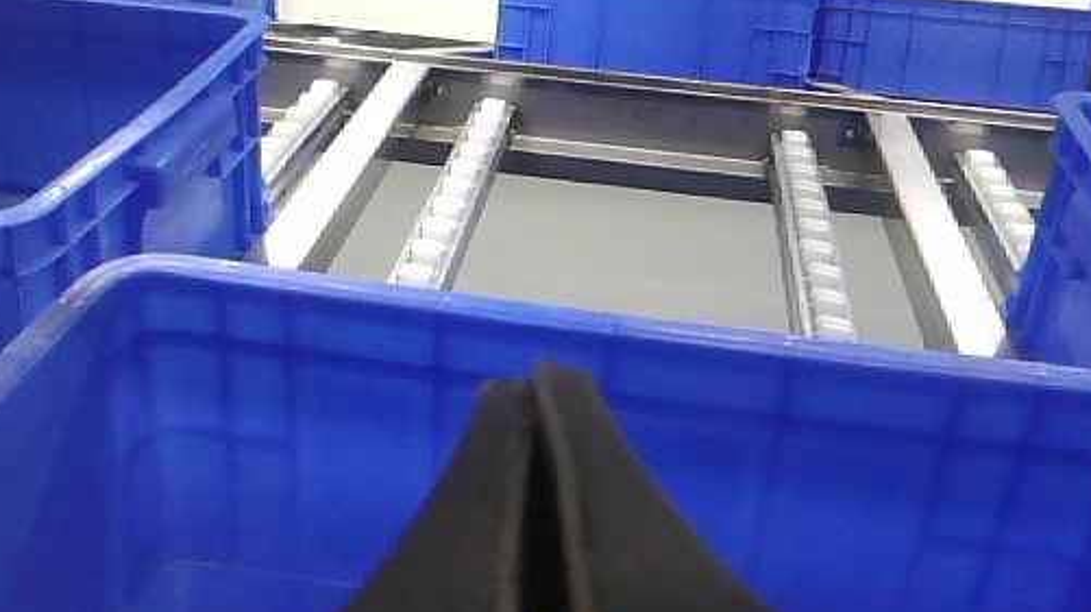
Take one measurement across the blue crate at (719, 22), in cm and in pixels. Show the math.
Actual size ≈ 38.1 cm
Edge pixels: (501, 3), (811, 29)
Size in pixels = sqrt((811 - 501)^2 + (29 - 3)^2) = 311 px
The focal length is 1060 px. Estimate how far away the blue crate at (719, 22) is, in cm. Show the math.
Depth = focal length * actual size / size in pixels = 1060 * 38.1 / 311 = 129.9 cm
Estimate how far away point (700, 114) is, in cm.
101.9
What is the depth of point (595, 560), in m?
0.079
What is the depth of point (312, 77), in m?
1.036
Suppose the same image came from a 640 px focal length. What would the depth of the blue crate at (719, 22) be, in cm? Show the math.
Depth = focal length * actual size / size in pixels = 640 * 38.1 / 311 = 78.4 cm
